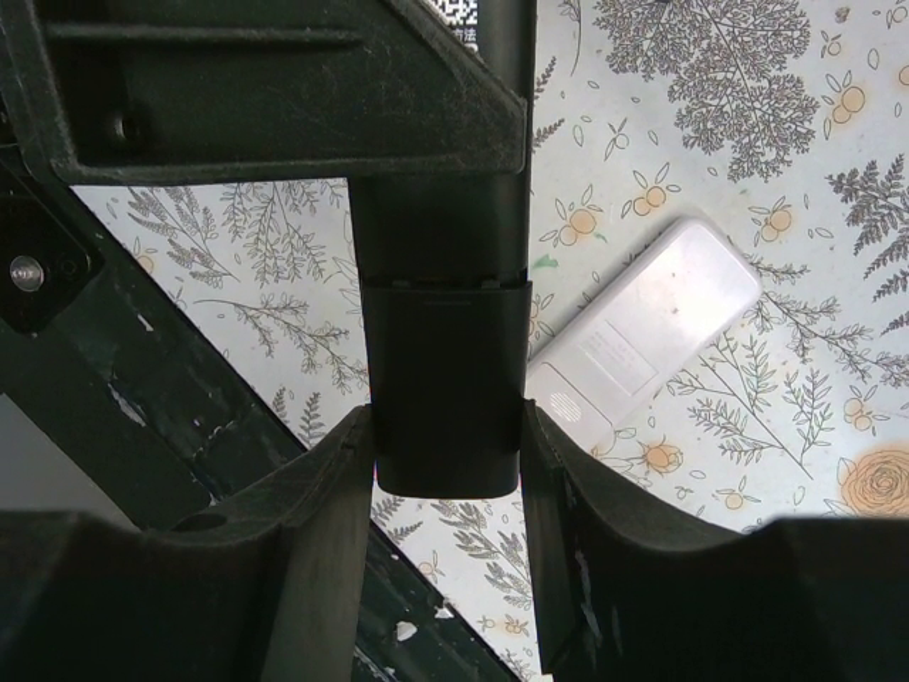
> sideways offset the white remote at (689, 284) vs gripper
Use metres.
0.11 m to the right
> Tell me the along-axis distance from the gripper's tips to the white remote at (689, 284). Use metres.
0.11 m
